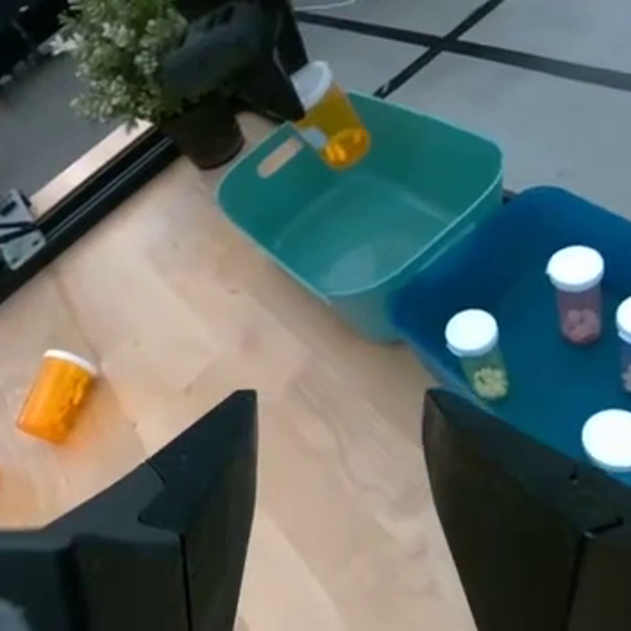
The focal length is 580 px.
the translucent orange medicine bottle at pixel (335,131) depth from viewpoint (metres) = 0.416
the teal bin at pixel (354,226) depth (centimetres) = 48.3
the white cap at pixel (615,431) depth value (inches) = 9.5
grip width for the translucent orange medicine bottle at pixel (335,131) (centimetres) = 4.1
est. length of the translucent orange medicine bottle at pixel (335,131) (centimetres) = 7.7
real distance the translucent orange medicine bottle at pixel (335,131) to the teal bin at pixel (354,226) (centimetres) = 9.1
